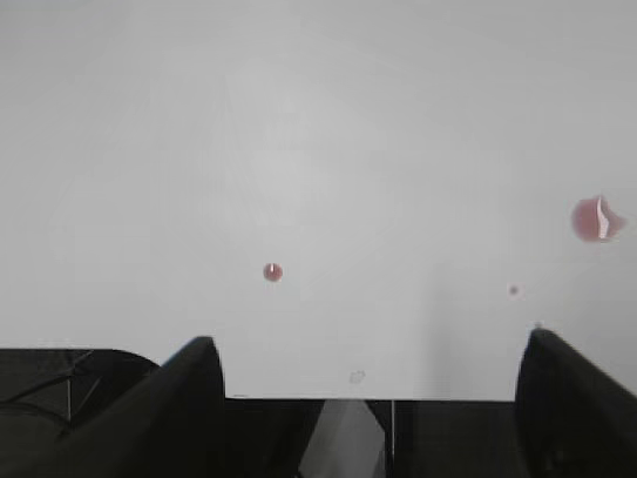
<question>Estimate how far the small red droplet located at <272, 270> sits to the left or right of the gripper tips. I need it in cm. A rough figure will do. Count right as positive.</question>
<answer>-4</answer>
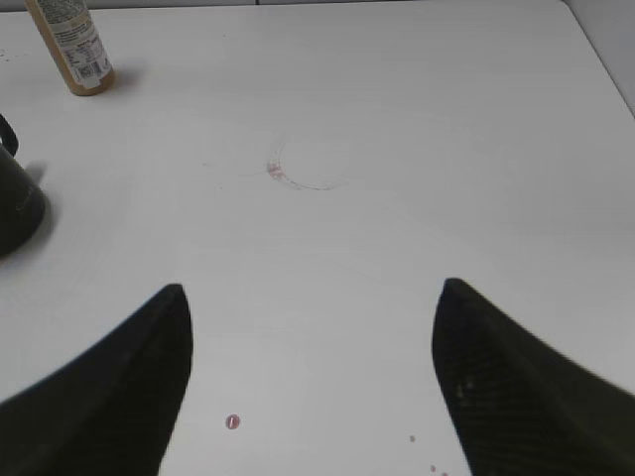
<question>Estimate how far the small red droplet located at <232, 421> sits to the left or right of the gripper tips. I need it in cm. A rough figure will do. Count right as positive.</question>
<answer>-5</answer>
